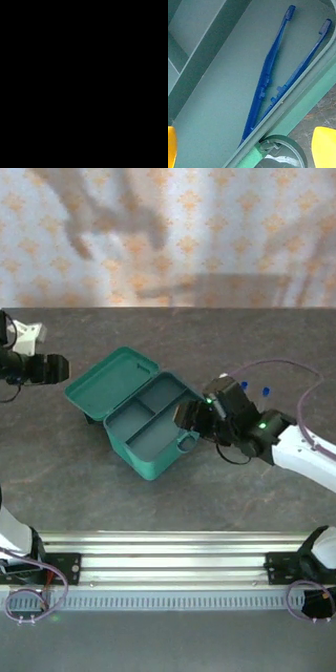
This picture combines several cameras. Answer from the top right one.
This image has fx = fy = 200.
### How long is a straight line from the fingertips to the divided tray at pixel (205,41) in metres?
0.08 m

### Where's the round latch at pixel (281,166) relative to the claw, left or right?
right

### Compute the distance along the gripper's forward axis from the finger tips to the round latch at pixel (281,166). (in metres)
0.02 m

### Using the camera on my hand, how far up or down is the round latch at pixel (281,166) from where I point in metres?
down 0.05 m

